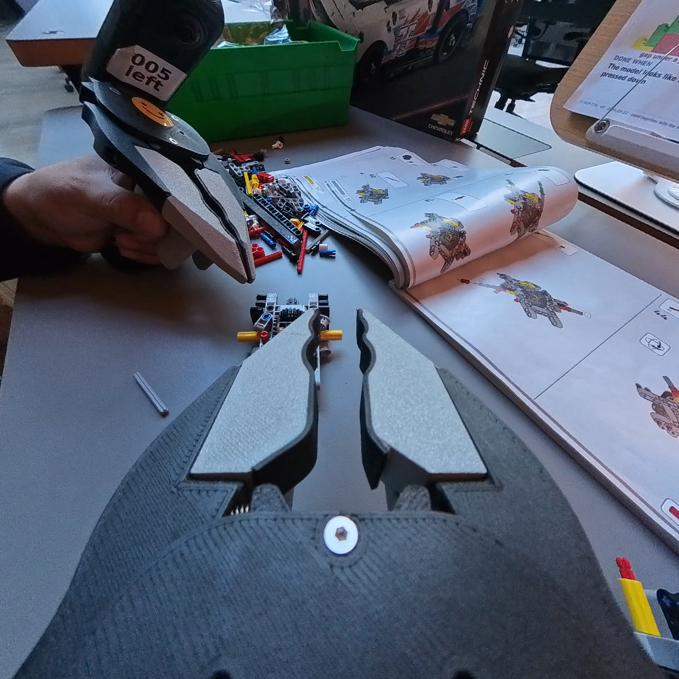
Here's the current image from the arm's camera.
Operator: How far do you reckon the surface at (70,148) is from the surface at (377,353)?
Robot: roughly 22.9 in
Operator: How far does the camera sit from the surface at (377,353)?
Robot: roughly 4.0 in
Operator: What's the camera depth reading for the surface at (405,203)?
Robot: roughly 11.4 in
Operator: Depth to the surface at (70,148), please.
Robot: roughly 16.2 in
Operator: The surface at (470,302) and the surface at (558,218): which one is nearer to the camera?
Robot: the surface at (470,302)
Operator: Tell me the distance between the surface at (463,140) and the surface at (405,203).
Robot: roughly 11.2 in
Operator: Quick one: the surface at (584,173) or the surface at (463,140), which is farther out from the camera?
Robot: the surface at (463,140)
